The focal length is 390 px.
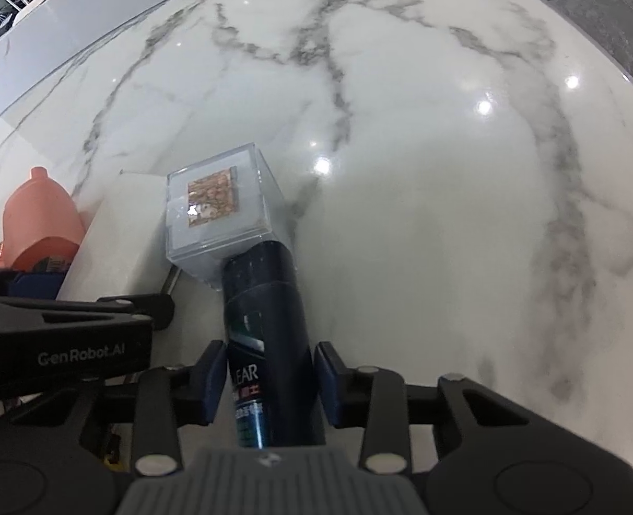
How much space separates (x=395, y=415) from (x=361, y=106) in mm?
190

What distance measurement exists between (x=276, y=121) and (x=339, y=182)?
64 millimetres

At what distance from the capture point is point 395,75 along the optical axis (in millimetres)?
225

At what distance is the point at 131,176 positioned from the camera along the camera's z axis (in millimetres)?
203

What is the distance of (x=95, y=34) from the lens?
4.053ft

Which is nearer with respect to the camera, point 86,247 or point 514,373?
point 514,373

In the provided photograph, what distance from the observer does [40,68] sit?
124.4cm

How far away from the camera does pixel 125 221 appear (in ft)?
0.62

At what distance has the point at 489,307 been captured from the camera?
6.26 inches

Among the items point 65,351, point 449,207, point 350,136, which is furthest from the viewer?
point 350,136

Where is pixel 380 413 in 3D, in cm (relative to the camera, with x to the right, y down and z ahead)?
(1.3, 3.1, 7.4)

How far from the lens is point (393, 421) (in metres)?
0.07

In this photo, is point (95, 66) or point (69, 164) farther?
point (95, 66)

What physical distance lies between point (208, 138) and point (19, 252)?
0.455 ft

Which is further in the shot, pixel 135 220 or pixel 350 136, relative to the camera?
pixel 350 136

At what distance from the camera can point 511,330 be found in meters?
0.15

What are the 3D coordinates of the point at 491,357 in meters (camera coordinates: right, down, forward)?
(0.075, 0.042, 0.151)

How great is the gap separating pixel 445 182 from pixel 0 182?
41.4cm

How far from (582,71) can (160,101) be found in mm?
312

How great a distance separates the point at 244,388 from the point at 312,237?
0.10 meters

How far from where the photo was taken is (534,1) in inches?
9.14

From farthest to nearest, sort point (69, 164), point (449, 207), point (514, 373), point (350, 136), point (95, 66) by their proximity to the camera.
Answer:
point (95, 66) → point (69, 164) → point (350, 136) → point (449, 207) → point (514, 373)

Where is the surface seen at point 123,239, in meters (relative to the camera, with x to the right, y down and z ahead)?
(-0.098, -0.010, 0.184)
